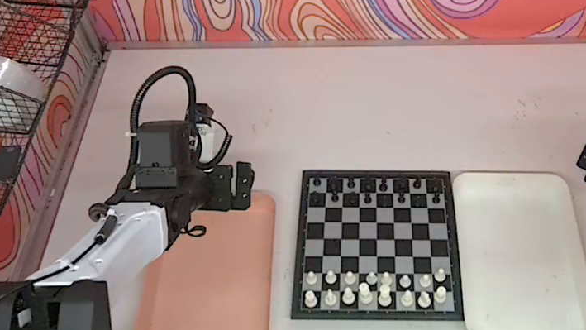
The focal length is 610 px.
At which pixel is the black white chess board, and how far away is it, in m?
(372, 244), 0.938 m
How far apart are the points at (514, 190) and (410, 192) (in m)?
0.175
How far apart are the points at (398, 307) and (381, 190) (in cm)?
19.7
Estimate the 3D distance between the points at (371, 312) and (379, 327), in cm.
2.6
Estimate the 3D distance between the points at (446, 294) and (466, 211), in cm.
16.6
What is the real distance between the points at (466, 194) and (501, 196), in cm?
5.9
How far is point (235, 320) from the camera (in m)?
0.875
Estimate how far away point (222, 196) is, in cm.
84.0
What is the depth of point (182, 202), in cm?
69.2
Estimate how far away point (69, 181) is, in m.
1.028
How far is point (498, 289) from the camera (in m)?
0.912
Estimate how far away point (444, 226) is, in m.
0.950
